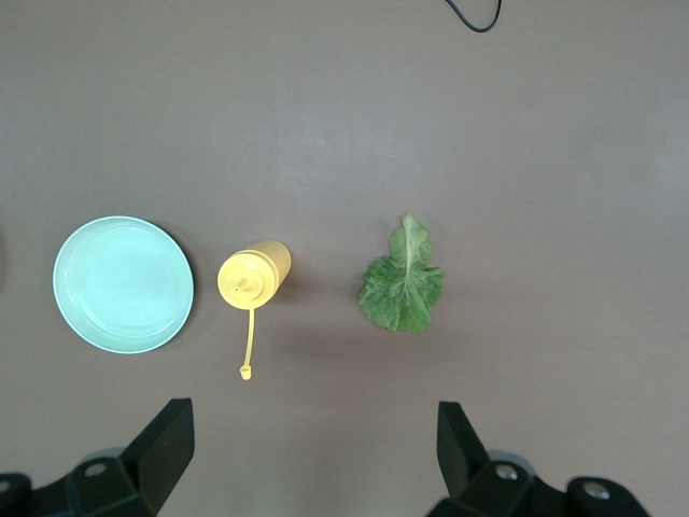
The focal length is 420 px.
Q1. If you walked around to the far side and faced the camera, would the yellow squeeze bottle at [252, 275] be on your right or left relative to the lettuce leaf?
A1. Right.

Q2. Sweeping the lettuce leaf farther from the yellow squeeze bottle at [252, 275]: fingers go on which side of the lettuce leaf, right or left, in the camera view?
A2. Left.

